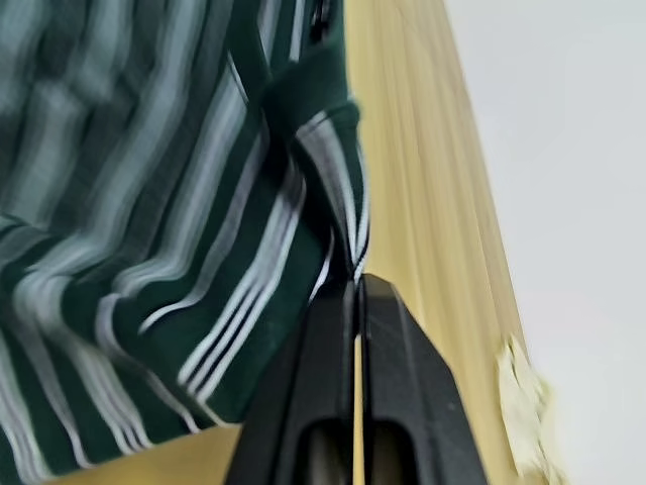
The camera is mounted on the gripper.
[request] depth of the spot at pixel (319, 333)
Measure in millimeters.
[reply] 67 millimeters
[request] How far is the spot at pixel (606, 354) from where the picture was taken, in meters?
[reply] 0.550 meters
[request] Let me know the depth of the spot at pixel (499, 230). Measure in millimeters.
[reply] 699 millimeters
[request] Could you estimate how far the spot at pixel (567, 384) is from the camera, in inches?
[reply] 22.3 inches
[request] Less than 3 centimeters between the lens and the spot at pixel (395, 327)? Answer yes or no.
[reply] no
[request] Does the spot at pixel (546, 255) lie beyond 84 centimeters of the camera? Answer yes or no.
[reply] no
